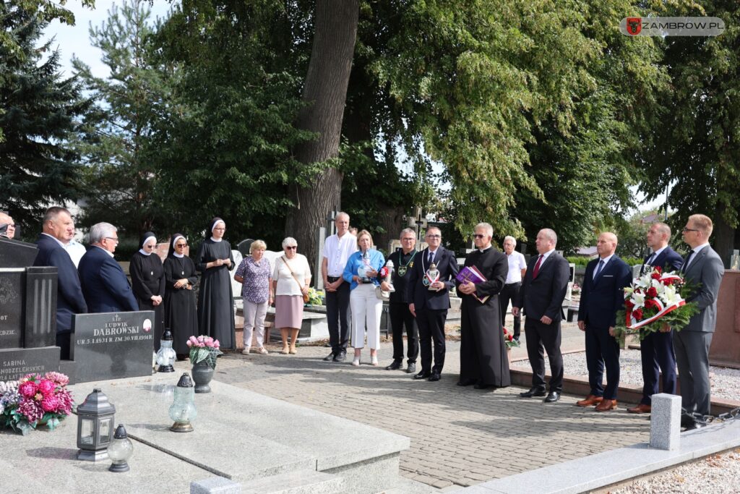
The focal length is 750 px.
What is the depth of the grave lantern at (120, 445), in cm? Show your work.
Edge pixels: (122, 424), (113, 472)
Actual size: about 30.8 cm
Size in the image = sqrt((122 - 113)^2 + (472 - 424)^2) = 49 px
Depth = focal length * actual size / size in the image = 750 * 30.8 / 49 = 471.4 cm
